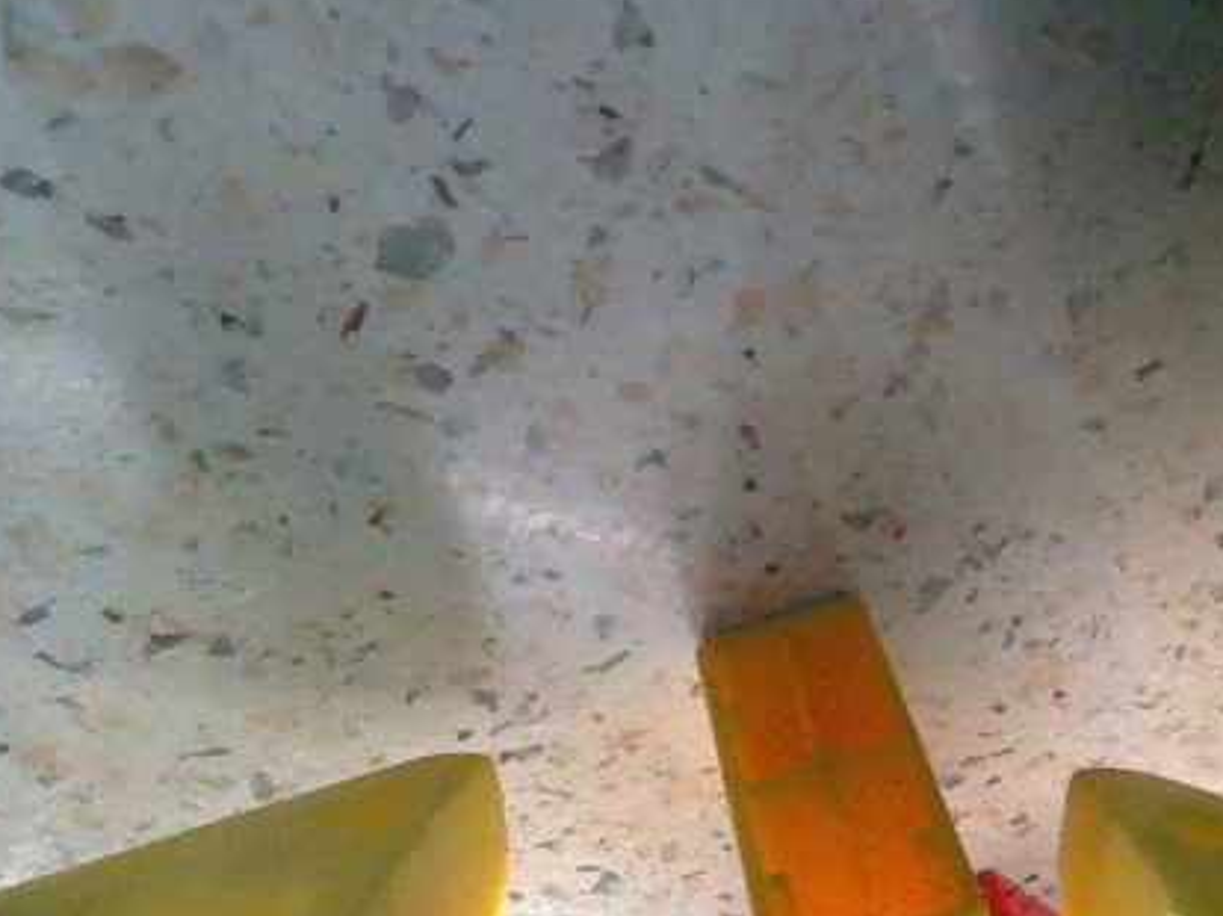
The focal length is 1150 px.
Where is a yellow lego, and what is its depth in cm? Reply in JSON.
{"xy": [867, 902], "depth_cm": 7.9}
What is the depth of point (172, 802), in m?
0.099
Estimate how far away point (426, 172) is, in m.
0.072
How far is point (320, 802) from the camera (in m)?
0.080
